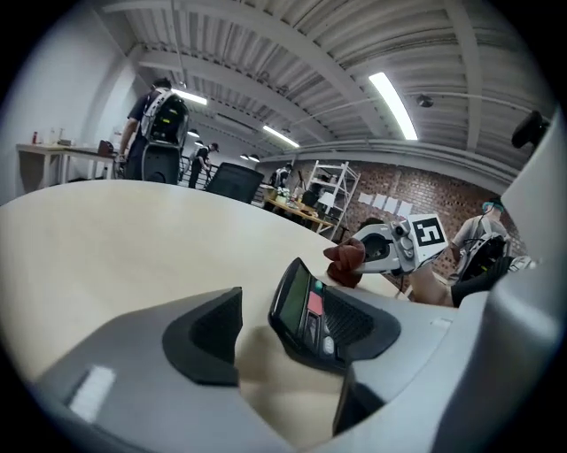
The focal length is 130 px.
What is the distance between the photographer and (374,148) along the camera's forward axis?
2405 mm

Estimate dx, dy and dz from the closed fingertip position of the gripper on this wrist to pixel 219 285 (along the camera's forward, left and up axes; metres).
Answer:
(0.048, 0.090, -0.028)

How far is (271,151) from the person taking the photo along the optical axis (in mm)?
4949

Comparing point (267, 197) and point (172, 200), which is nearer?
point (172, 200)

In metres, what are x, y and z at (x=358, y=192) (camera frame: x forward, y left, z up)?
(2.855, -1.815, 0.744)

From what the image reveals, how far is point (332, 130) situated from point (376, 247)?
411.5cm

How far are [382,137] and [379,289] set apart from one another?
336.4cm

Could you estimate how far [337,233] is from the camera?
9.761 feet

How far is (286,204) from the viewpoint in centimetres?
153.0

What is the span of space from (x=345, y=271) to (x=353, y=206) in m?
3.145

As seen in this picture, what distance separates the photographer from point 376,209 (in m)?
2.430

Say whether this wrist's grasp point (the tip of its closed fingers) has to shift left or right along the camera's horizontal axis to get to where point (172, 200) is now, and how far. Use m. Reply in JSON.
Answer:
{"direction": "left", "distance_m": 0.342}

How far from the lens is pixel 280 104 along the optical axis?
2.492 meters

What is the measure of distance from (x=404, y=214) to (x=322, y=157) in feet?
9.551

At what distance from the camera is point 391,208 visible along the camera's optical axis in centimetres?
219.3

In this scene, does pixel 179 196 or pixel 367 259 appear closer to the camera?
pixel 367 259

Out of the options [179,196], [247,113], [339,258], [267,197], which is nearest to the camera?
[339,258]

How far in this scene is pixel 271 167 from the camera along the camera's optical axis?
15.119 feet

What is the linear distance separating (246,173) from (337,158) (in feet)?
10.868

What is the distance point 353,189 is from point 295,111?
238.9 cm

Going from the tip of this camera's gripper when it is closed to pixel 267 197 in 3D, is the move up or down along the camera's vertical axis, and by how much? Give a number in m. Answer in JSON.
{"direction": "up", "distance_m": 0.381}

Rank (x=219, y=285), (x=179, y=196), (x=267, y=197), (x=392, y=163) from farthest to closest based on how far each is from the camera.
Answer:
(x=392, y=163) → (x=267, y=197) → (x=179, y=196) → (x=219, y=285)

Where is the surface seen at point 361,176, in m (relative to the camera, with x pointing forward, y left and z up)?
(2.872, -1.938, 1.157)

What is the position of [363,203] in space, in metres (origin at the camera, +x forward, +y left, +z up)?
(2.693, -1.837, 0.446)

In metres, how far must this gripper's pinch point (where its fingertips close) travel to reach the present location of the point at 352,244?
0.130

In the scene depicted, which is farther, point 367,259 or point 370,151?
point 370,151

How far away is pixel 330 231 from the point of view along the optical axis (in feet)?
10.225
